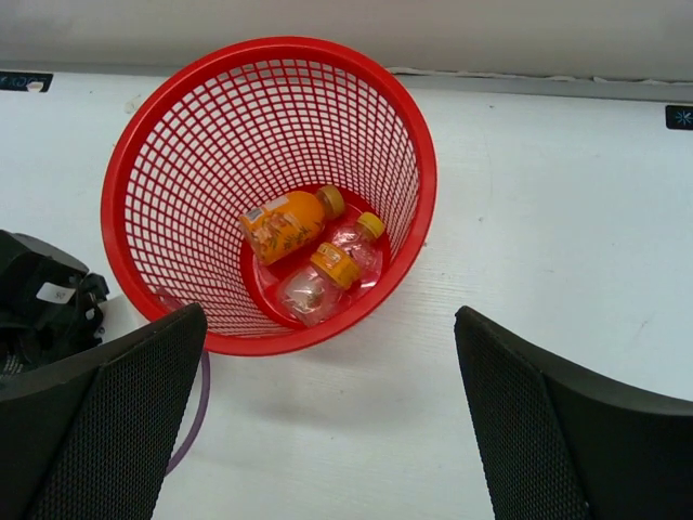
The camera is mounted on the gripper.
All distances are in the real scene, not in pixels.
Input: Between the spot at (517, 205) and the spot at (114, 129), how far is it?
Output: 556 mm
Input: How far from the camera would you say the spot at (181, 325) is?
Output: 130 mm
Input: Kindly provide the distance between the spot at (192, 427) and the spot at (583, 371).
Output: 483 mm
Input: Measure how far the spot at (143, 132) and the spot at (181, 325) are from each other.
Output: 260 mm
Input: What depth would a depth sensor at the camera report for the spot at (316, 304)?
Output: 448 mm
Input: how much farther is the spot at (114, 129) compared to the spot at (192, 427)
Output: 116 mm
